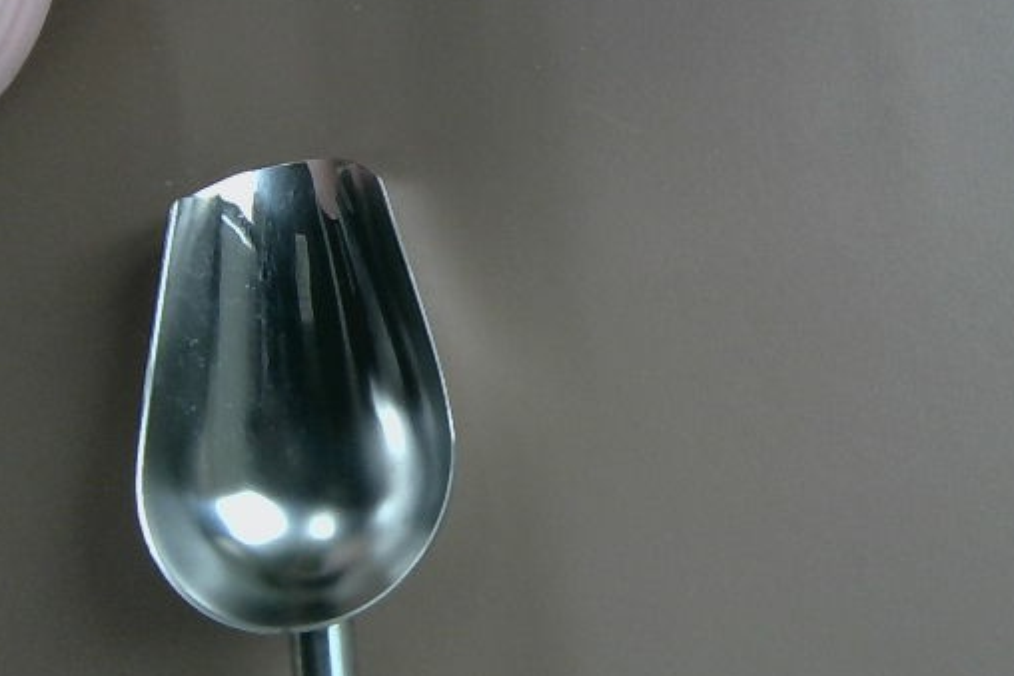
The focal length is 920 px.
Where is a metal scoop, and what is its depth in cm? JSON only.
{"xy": [290, 403], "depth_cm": 29.6}
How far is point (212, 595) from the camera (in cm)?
27.9
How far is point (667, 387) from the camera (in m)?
0.317
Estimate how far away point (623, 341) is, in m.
0.318
